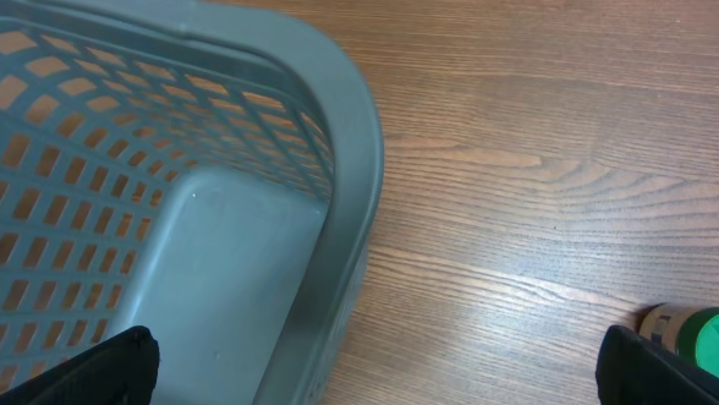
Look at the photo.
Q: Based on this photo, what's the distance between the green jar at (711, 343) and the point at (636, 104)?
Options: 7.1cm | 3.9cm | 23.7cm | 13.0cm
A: 23.7cm
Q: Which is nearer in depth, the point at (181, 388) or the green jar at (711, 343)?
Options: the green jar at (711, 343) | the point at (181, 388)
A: the green jar at (711, 343)
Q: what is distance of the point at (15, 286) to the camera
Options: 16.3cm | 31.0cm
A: 31.0cm
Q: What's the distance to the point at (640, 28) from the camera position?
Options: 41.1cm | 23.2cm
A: 41.1cm
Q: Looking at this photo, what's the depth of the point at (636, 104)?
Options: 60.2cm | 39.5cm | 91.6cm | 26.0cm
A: 39.5cm
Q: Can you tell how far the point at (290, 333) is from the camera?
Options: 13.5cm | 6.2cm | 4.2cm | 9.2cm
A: 13.5cm
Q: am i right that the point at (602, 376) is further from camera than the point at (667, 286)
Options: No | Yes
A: No
